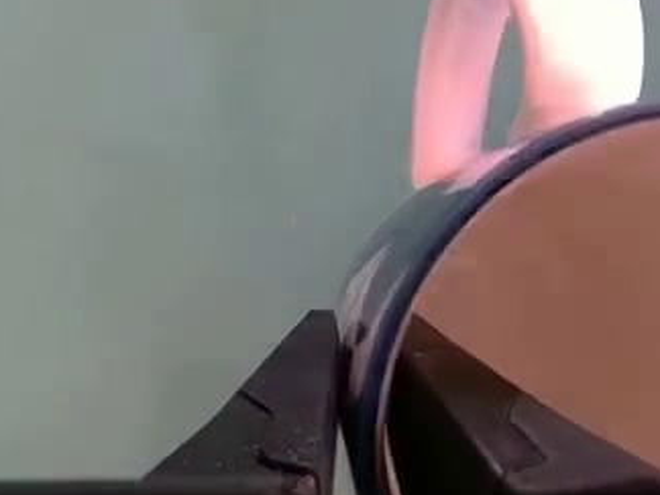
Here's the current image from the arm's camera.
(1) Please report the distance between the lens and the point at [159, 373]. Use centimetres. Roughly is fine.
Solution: 20 centimeters
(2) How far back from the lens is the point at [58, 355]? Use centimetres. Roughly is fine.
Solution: 20 centimeters
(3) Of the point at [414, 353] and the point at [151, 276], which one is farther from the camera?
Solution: The point at [151, 276]
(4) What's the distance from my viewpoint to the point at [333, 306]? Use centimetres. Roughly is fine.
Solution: 20 centimeters
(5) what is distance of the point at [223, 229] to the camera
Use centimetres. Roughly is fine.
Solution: 21 centimeters
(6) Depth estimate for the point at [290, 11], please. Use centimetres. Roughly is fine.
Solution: 22 centimeters
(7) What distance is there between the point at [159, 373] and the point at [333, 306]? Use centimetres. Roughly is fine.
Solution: 6 centimeters
